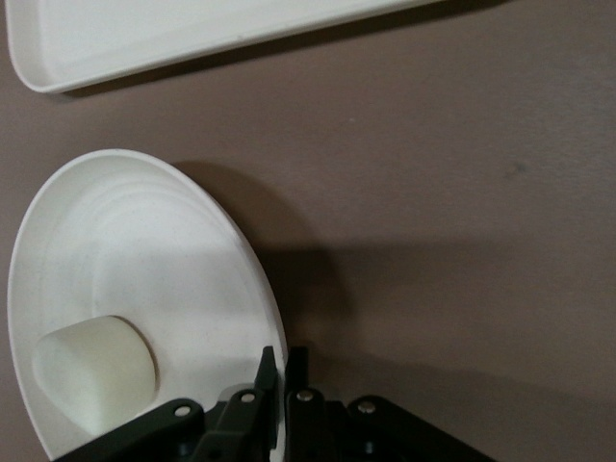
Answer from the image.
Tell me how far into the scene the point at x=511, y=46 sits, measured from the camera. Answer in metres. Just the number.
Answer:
0.129
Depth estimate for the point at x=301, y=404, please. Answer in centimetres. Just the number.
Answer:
11.3
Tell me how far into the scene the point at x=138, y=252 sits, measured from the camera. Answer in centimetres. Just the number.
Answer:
19.5
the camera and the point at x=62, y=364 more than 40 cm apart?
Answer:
no
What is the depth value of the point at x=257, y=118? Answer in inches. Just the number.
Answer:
6.7
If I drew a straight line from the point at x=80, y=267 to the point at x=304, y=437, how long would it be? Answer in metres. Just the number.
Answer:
0.179
